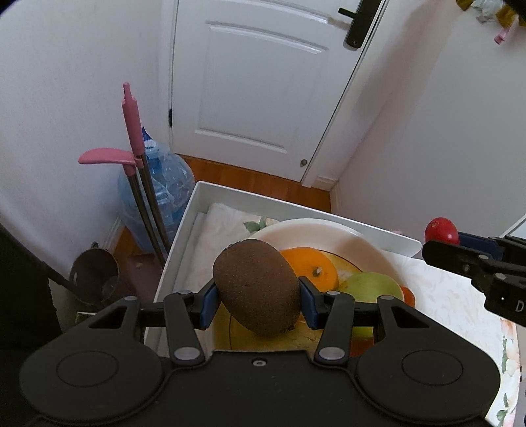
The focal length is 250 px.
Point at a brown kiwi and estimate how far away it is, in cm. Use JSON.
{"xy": [258, 286], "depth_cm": 12.7}
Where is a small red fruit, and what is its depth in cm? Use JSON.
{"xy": [441, 229], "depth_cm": 13.8}
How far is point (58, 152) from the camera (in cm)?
46.8
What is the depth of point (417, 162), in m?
0.661
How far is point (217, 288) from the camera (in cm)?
13.5
